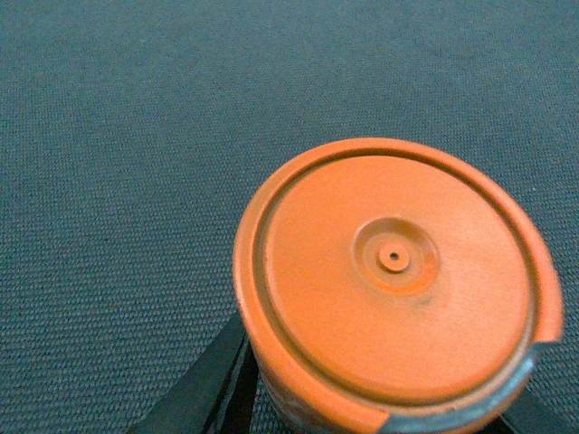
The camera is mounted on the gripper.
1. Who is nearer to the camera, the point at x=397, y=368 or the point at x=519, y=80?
The point at x=397, y=368
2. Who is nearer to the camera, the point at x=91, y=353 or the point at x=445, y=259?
The point at x=445, y=259
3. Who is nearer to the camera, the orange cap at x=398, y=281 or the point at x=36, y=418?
The orange cap at x=398, y=281
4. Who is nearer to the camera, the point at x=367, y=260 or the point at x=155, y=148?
The point at x=367, y=260
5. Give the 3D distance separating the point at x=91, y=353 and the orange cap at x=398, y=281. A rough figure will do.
4 inches
